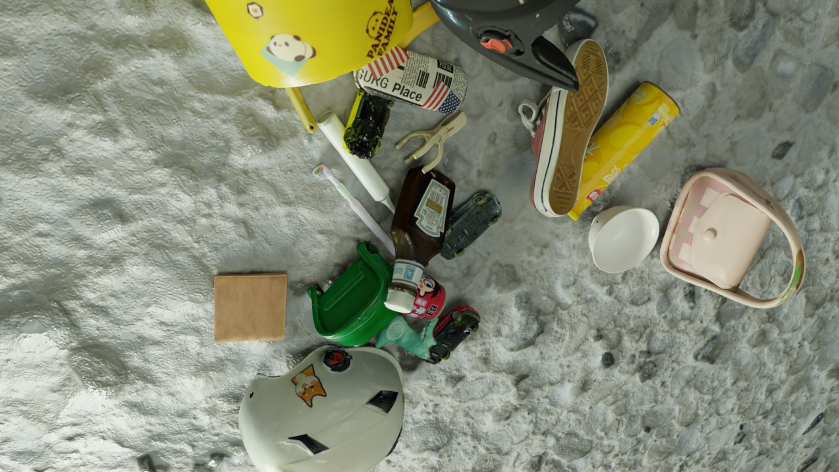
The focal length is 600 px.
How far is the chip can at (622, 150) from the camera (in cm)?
88.0
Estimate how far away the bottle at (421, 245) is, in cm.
80.3
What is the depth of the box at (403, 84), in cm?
74.2
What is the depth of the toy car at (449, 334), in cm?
98.1
